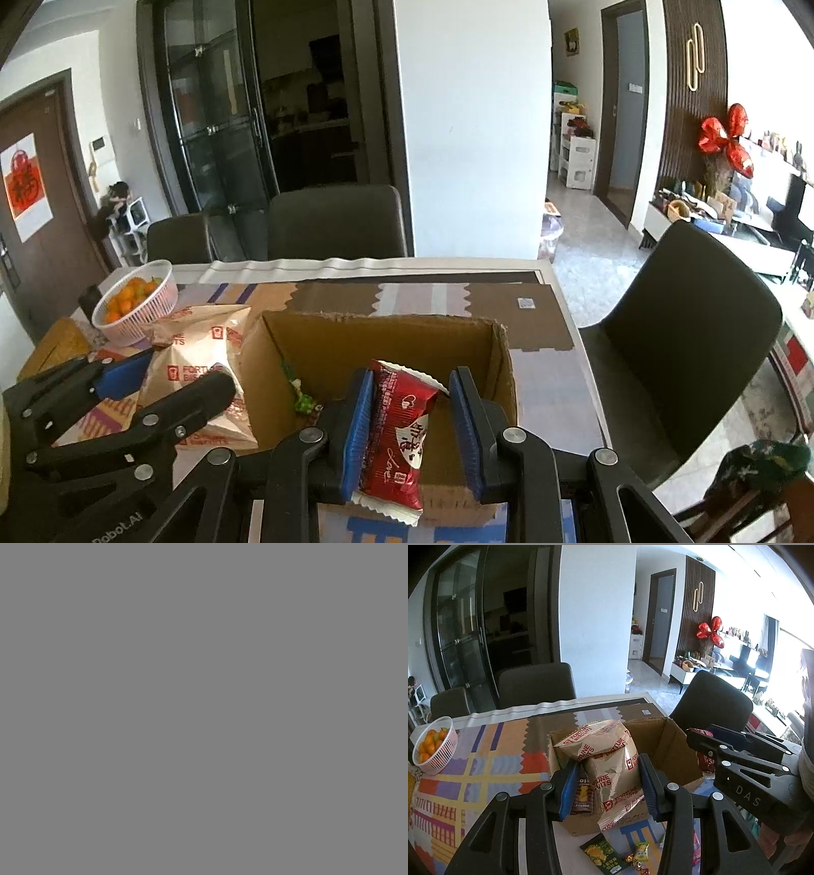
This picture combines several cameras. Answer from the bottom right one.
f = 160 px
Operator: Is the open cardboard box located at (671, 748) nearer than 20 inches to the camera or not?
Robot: Yes.
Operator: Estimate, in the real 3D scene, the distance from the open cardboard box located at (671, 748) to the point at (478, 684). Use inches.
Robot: 70.3 inches.
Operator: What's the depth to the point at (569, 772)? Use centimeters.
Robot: 9.1 centimeters.
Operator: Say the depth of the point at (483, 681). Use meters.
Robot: 1.183 meters.
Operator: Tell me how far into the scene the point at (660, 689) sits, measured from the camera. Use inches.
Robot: 91.8 inches.
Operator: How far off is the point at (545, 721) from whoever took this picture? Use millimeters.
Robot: 495 millimeters.
